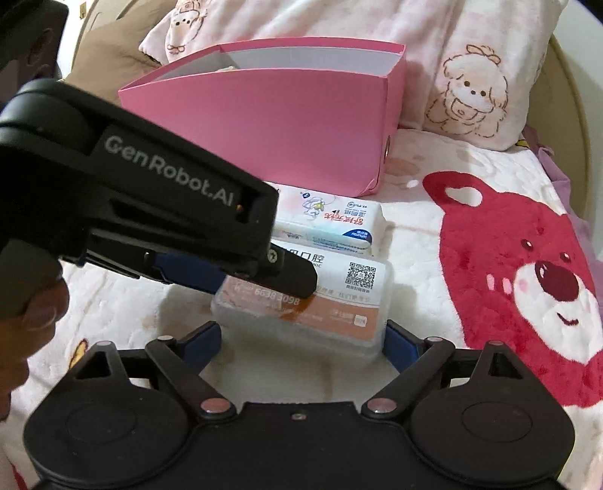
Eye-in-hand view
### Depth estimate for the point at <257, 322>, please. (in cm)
about 13.3 centimetres

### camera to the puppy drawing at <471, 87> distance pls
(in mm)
about 251 millimetres

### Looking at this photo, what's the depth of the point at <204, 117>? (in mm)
about 219 millimetres

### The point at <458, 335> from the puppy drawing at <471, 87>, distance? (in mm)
about 307 millimetres

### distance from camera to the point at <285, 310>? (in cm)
about 12.9 centimetres

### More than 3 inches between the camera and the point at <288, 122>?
yes

